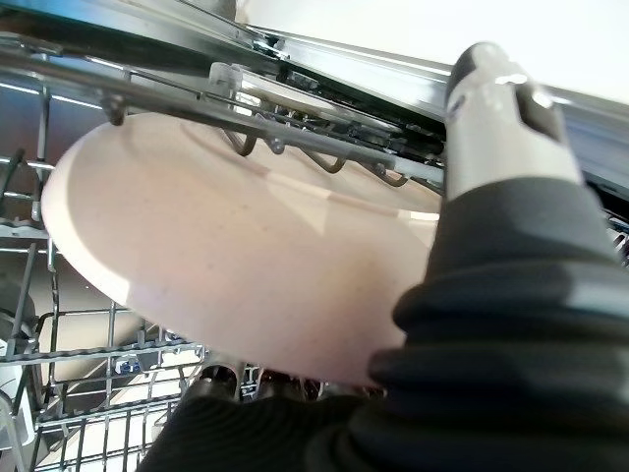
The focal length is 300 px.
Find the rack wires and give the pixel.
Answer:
[79, 354]

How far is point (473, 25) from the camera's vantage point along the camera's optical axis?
0.162 metres

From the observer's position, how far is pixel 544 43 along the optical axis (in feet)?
0.438

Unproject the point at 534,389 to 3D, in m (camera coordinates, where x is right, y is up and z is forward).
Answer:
(0.031, -0.020, 0.041)

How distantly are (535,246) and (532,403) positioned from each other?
25 mm

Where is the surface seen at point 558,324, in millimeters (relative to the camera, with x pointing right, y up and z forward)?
(37, -13, 44)

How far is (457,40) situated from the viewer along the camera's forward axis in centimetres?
17.1

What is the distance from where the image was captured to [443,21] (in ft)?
0.585

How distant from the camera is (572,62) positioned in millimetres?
125

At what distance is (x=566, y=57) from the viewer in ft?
0.415

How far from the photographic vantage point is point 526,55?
0.141 meters

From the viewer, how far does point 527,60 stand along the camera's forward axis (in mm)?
141
